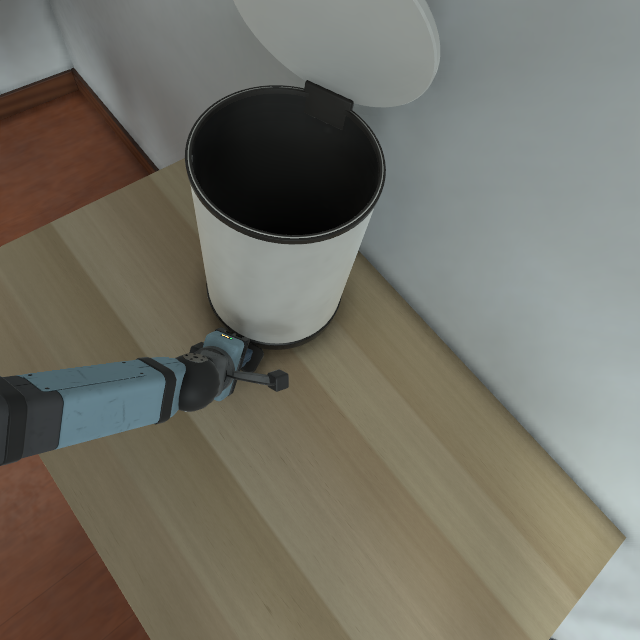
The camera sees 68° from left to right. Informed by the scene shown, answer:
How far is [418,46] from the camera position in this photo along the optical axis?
47.4 cm

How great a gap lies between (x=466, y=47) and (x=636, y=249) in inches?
11.42

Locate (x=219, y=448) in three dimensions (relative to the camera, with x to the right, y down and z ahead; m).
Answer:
(-0.162, 0.207, 0.769)

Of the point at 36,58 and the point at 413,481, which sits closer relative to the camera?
the point at 413,481

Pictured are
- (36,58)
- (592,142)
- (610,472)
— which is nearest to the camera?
(592,142)

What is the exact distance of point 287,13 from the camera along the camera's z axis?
521mm

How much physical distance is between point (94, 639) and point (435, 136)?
143.9cm

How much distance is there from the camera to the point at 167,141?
152.9cm

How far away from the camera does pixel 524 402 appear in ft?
2.671

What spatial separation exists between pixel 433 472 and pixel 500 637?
24.7cm

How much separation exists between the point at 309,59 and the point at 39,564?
4.667 ft

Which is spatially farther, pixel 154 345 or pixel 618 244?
pixel 154 345

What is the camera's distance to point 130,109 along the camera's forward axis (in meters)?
1.649

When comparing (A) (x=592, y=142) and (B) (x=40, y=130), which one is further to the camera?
(B) (x=40, y=130)

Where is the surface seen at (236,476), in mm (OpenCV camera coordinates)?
(-132, 247, 754)

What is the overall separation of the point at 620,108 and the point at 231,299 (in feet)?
1.723

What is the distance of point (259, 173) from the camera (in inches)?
30.59

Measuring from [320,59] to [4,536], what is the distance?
57.24 inches

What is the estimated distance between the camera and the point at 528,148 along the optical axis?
54.5cm

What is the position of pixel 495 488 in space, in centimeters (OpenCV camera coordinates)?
(29.4, 28.2, 80.0)

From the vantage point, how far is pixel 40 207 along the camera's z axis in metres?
1.748

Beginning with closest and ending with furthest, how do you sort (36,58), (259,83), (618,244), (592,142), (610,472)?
(592,142) < (618,244) < (610,472) < (259,83) < (36,58)

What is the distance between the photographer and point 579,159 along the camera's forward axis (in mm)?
506
